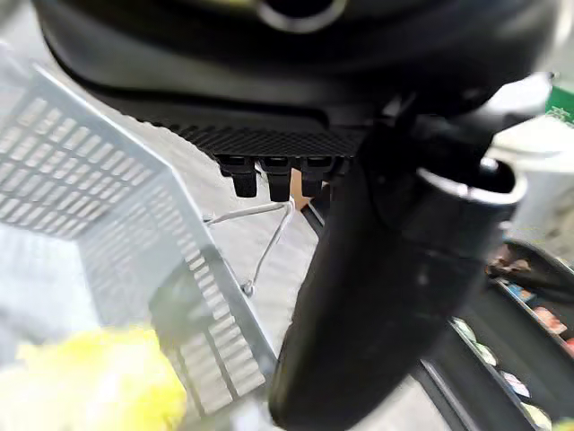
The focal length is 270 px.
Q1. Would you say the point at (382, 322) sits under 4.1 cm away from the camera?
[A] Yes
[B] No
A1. B

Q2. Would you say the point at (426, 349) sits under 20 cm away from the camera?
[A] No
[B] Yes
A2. B

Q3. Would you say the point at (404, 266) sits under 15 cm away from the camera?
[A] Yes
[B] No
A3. A

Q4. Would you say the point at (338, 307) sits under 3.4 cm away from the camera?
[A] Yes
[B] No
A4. B

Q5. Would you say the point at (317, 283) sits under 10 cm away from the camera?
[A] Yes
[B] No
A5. A

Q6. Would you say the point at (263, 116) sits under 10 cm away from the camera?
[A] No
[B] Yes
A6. B

